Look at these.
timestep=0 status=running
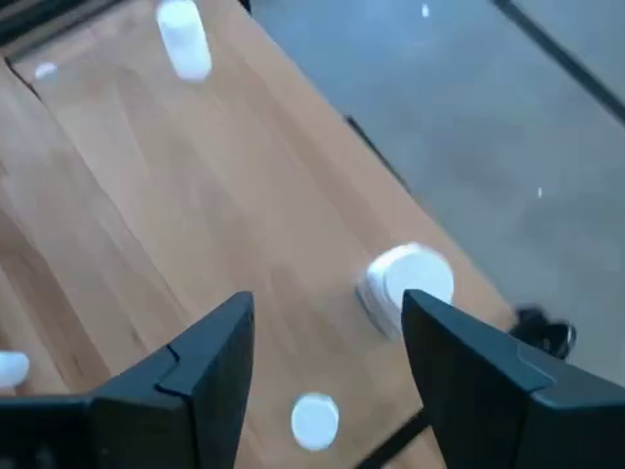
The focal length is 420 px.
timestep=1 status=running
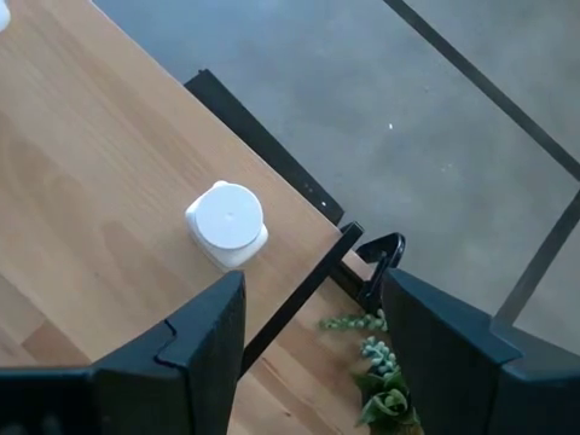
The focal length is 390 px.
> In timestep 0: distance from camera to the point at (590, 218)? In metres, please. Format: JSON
{"result_m": 1.4}
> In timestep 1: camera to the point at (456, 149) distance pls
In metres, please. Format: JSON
{"result_m": 1.6}
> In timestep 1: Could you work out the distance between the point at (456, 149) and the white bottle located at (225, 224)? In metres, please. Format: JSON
{"result_m": 1.5}
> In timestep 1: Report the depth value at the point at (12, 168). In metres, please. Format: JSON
{"result_m": 0.3}
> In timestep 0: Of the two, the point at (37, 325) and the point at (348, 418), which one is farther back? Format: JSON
{"result": "point at (37, 325)"}
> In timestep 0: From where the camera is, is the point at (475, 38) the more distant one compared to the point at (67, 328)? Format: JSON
{"result": true}
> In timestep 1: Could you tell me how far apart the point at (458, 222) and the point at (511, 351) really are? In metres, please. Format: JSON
{"result_m": 1.6}
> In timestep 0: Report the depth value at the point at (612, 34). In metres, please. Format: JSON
{"result_m": 1.7}
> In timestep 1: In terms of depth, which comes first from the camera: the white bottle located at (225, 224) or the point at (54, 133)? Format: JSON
{"result": "white bottle located at (225, 224)"}
